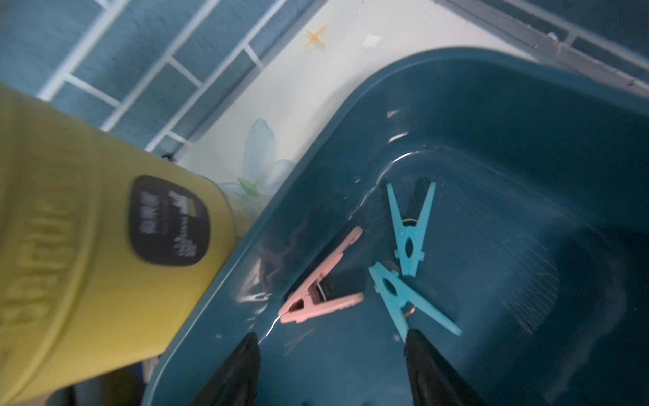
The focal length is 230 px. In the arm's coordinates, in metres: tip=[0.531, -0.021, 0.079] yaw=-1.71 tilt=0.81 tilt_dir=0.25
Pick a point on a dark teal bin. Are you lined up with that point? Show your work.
Dark teal bin: pixel (315, 150)
Spot straight below the gripper: (361, 319)
Gap right in the picture ~ -0.006 m
Gap up in the picture ~ 0.080 m
Picture right, in the arm's axes = (cos(yaw), sin(yaw)) = (cos(-1.71), sin(-1.71)) = (-0.139, -0.990)
Picture up, in the arm's axes = (-sin(yaw), cos(yaw)) = (0.990, -0.139)
Move = gap right * picture right + gap up * picture up = -0.006 * (-0.139, -0.990) + 0.080 * (0.990, -0.139) = (0.080, -0.005) m
Goal = tip + move = (0.531, -0.021) + (0.080, -0.005) = (0.611, -0.026) m
Length of the move = sqrt(0.080**2 + (-0.005)**2) = 0.080 m
Lined up (within 0.02 m)? 0.080 >= 0.02, so no
